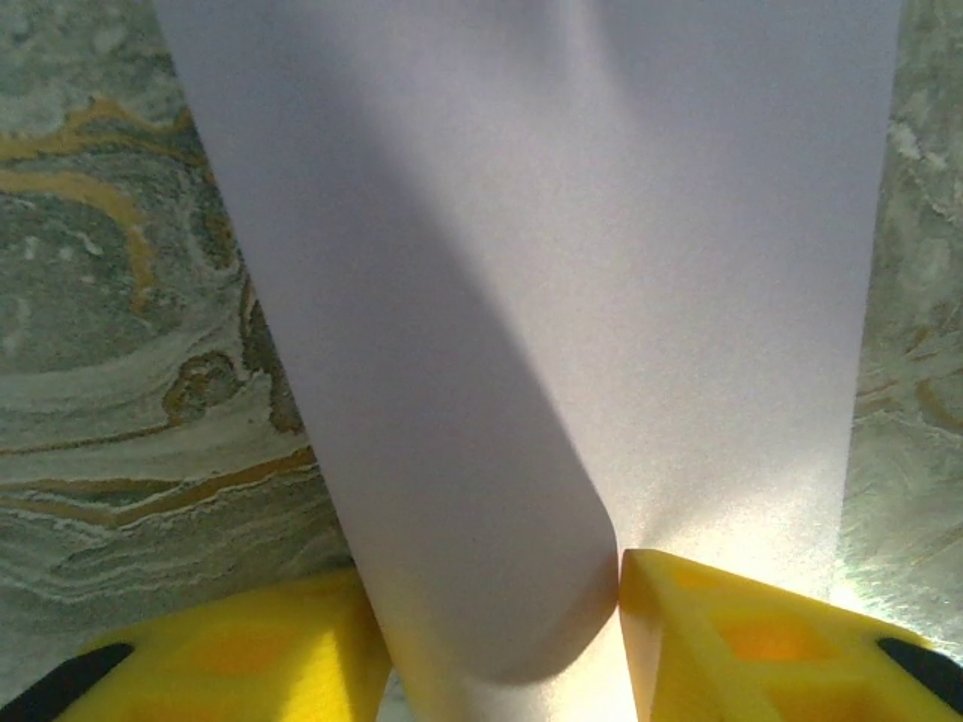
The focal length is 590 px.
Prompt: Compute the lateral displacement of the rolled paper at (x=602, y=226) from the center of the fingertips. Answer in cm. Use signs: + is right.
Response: +1.3

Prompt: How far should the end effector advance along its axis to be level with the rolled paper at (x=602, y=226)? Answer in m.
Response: 0.008

